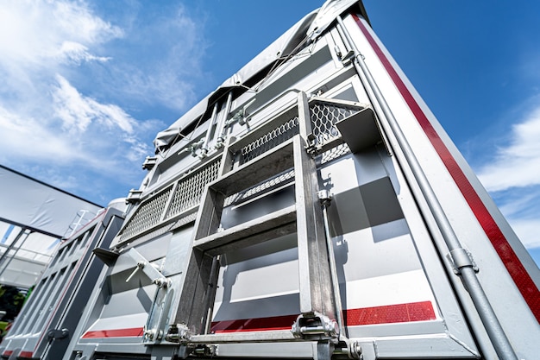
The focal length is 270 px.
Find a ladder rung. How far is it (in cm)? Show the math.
Position in the image: (250, 231)
Endpoints: (196, 247), (295, 217)
Apparent size = √((295 - 196)² + (247 - 217)²) = 103 px
True size ≈ 44.1 cm
Depth = focal length × true size / apparent size = 270 × 44.1 / 103 = 115.6 cm
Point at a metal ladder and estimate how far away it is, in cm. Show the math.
Position in the image: (260, 232)
Endpoints: (234, 341), (304, 95)
Apparent size = √((304 - 234)² + (341 - 95)²) = 256 px
True size ≈ 108.2 cm
Depth = focal length × true size / apparent size = 270 × 108.2 / 256 = 114.1 cm
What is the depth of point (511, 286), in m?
0.766
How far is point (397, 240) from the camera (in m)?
1.065
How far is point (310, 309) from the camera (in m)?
0.763
